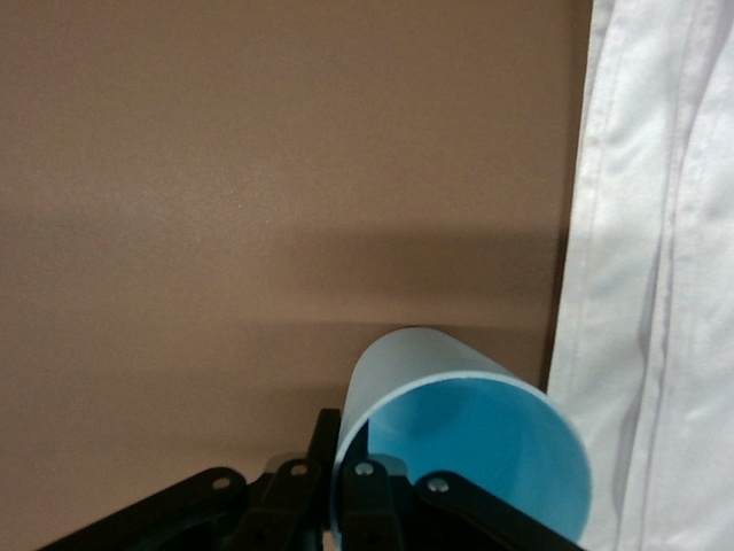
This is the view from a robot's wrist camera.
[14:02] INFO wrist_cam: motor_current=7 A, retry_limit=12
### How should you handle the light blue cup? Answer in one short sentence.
Hold it by its wall with gentle force so it doesn't bend or slip.

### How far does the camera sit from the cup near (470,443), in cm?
19.5

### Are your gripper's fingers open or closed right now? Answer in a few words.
Closed on the cup's wall

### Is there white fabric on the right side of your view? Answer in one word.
Yes

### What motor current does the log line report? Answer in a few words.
7 A

